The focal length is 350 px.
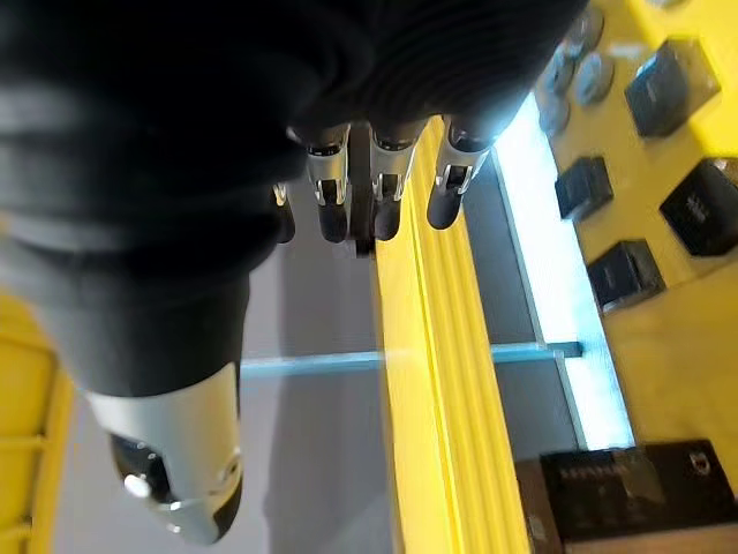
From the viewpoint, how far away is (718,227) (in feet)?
1.339

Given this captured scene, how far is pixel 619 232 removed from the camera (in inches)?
22.62

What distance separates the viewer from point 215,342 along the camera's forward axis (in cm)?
7.5

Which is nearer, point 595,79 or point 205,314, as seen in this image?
point 205,314

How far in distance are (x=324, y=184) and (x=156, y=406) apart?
0.313 feet

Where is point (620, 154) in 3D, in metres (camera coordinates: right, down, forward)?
(0.426, -0.220, 0.561)

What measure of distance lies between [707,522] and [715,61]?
588 mm

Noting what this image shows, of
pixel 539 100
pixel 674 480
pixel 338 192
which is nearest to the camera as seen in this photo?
pixel 338 192

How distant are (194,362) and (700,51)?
66.9 centimetres

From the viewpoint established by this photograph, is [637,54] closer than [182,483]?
No

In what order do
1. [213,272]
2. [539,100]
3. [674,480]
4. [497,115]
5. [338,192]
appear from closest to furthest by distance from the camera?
[213,272] → [497,115] → [338,192] → [674,480] → [539,100]

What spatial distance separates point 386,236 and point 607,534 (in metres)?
0.526

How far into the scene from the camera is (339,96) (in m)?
0.065

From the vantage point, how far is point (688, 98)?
1.440 ft

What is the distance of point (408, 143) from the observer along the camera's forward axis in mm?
121

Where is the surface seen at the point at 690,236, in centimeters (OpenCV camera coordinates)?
(43.1, -6.9, 44.5)

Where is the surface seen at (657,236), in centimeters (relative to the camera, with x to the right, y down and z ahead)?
(43.6, -7.8, 50.2)

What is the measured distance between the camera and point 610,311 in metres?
0.596

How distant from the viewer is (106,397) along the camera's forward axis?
71mm

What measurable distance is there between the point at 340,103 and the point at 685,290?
605 millimetres

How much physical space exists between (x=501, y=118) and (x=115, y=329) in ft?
0.326

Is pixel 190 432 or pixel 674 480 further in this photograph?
pixel 674 480

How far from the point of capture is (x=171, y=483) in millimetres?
89
